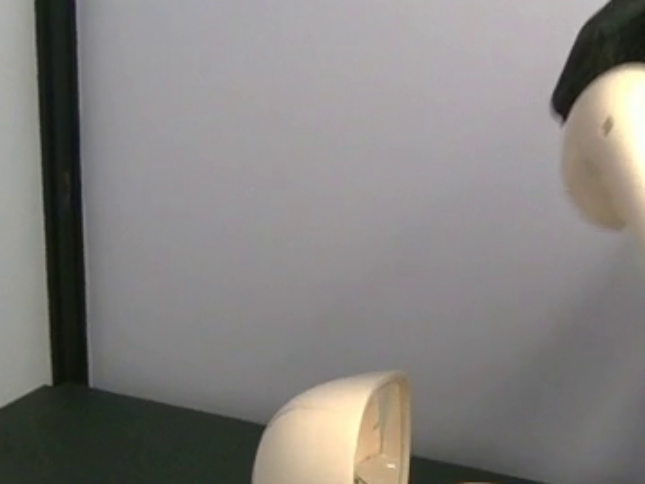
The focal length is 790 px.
Seen from the camera, point 205,390 lies at a depth of 92.1 centimetres.
Seen from the camera, point 194,238 lies at a depth of 88.7 centimetres.
Seen from the camera, point 236,24 lies at a depth of 81.0 centimetres.
Seen from the camera, point 567,289 lies at a depth of 72.6 centimetres.
